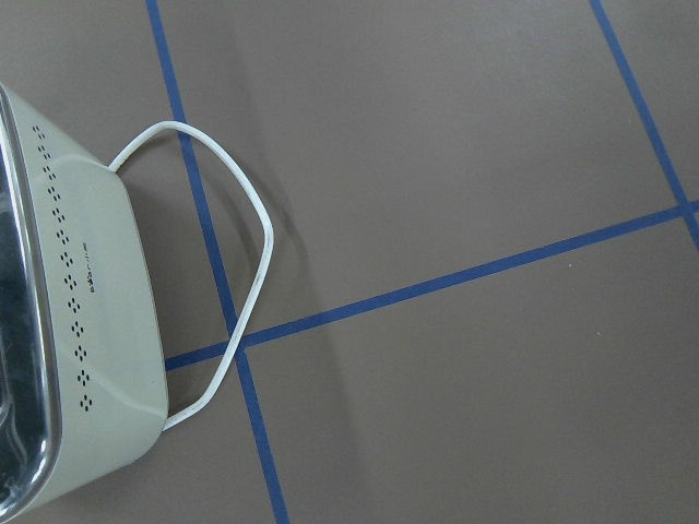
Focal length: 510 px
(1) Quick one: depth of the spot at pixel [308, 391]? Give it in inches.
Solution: Close to 16.3 in.
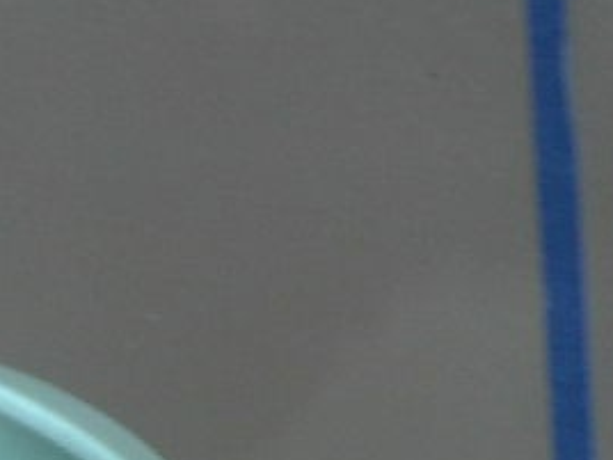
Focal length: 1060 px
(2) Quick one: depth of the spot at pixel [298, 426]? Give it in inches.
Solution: Close to 11.7 in.
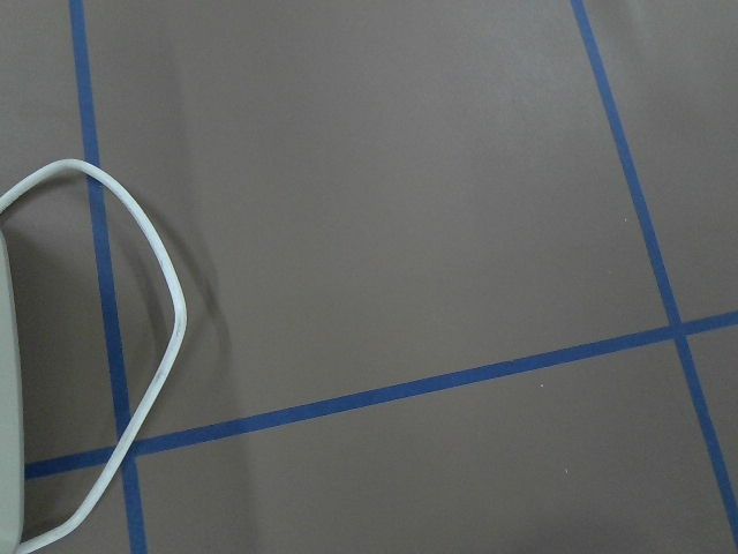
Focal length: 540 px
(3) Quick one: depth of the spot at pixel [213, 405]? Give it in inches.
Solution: Close to 14.3 in.
